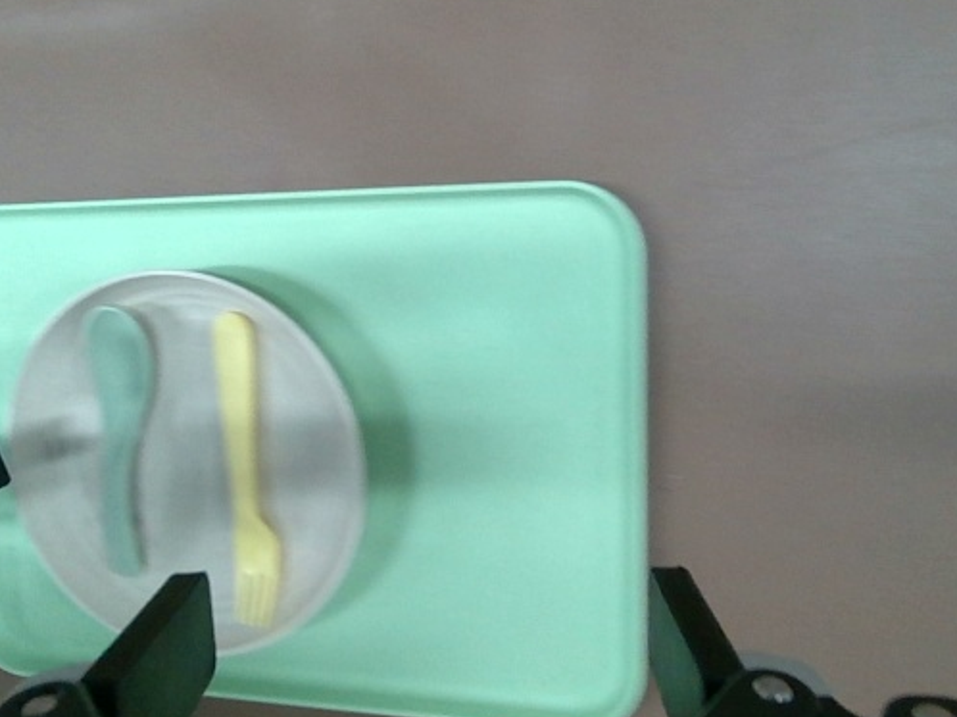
### Is the target, the tray at (496, 425), left or right of where the fingers are?
right

